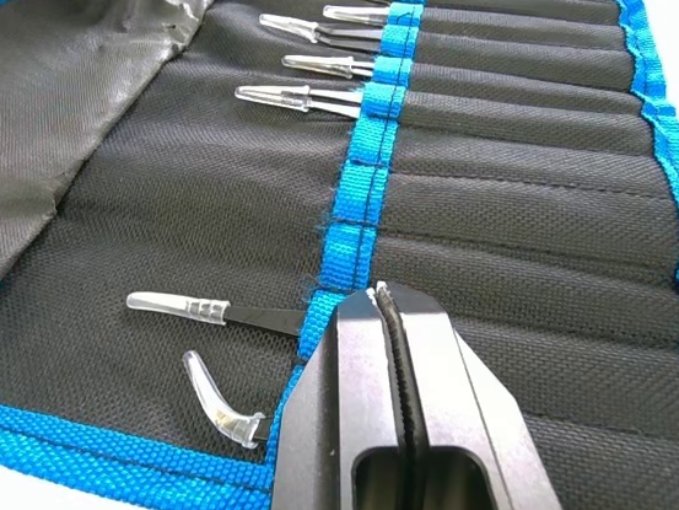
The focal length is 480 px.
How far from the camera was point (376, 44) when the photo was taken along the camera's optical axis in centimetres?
18.6

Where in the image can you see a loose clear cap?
(220, 404)

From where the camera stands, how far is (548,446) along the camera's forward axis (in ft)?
0.327

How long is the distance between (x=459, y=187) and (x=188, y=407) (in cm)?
9.1

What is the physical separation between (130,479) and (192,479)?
1.3cm

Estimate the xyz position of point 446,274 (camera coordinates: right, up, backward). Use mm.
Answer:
(27, -5, -122)

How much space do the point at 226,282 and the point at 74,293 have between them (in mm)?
40

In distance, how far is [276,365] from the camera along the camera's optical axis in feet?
0.369

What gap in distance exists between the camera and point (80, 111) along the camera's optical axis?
15.8 centimetres

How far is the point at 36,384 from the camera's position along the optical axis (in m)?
0.111

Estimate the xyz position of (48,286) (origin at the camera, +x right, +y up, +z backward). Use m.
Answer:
(-0.077, -0.008, -0.125)

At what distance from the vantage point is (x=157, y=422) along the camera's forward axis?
0.346 ft

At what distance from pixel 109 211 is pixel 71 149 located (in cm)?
2.8

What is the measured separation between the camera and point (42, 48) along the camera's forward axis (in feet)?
0.548

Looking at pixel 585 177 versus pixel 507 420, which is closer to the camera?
pixel 507 420

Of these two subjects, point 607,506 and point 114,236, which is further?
point 114,236

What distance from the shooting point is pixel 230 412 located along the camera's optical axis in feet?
0.341

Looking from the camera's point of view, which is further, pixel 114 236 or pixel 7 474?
pixel 114 236
